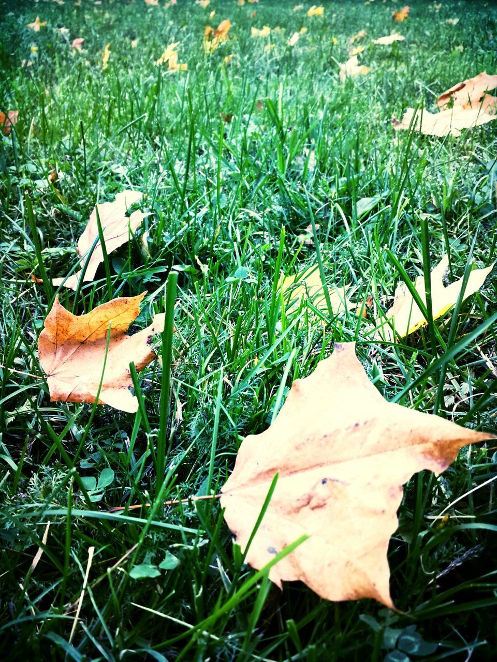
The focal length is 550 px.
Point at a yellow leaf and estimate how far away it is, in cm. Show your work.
Pixel: (110, 231)
Opposite edges: (66, 286), (136, 191)
Span in pixels = √((136 − 66)² + (286 − 191)²) = 118 px
Physical span ≈ 9.9 cm
Distance = focal length × physical span ÷ span in pixels = 550 × 9.9 ÷ 118 = 46.1 cm
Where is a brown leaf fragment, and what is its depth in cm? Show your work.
Pixel: (88, 352)
Opposite edges: (47, 375), (162, 319)
Span in pixels = √((162 − 47)² + (375 − 319)²) = 128 px
Physical span ≈ 8.1 cm
Distance = focal length × physical span ÷ span in pixels = 550 × 8.1 ÷ 128 = 34.8 cm
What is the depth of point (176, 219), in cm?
48.9
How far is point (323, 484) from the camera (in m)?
0.259
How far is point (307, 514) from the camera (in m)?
0.257
